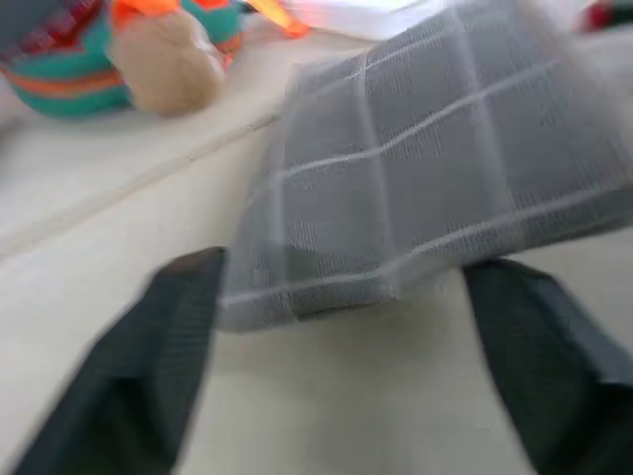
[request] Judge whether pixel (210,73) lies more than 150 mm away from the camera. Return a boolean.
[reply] True
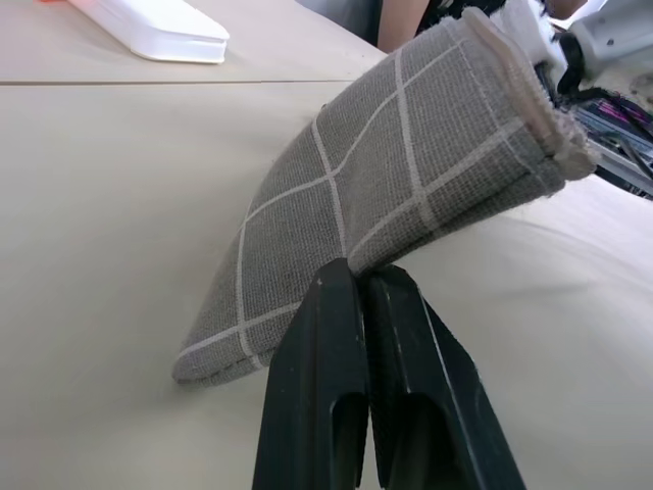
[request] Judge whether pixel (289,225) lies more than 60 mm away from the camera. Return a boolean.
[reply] True
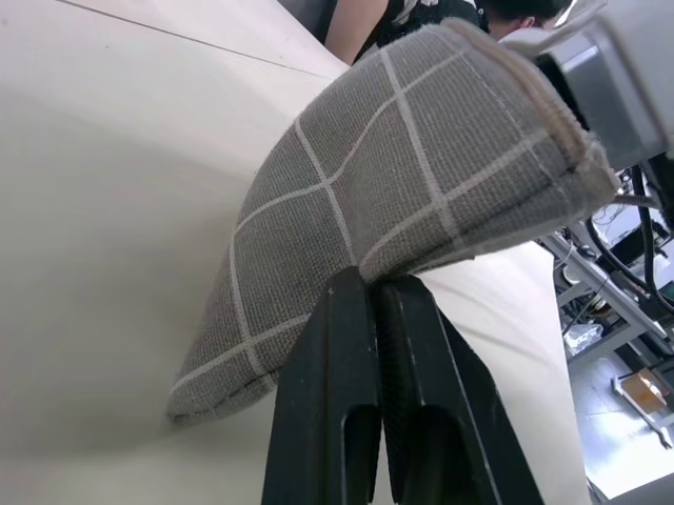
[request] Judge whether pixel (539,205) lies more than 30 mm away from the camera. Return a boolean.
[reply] True
